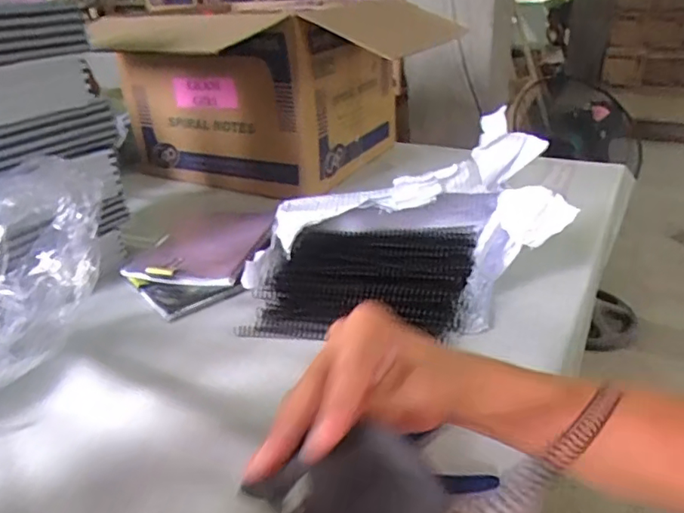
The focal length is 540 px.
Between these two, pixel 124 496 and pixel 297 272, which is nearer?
pixel 124 496

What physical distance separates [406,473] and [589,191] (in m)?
0.77

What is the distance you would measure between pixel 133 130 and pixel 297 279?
594 millimetres

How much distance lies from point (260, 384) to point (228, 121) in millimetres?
529

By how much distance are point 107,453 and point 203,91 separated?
0.62m

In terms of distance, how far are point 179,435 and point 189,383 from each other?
6.7cm

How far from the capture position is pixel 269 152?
899mm

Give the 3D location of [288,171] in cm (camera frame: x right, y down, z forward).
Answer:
(-8.7, -13.9, 89.0)

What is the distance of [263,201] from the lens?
92.4 cm

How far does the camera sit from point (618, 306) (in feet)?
5.96

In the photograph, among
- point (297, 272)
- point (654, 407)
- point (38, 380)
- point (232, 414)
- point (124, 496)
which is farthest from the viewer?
point (297, 272)

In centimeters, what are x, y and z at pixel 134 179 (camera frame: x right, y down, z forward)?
(-41.7, -15.5, 109.9)

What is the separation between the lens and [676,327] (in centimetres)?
179.8

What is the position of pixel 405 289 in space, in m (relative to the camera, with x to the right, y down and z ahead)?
(0.069, 0.035, 0.587)

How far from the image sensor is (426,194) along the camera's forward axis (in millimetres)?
568

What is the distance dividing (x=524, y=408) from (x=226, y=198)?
0.74m

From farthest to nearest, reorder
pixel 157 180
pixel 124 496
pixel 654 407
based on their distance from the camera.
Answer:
pixel 157 180 → pixel 124 496 → pixel 654 407

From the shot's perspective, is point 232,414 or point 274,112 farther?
point 274,112

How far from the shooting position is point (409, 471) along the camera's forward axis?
223mm

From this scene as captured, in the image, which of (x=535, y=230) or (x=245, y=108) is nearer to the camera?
(x=535, y=230)

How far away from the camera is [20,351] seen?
1.638ft

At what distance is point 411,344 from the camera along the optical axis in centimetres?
28.4

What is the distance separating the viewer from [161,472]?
0.44 meters
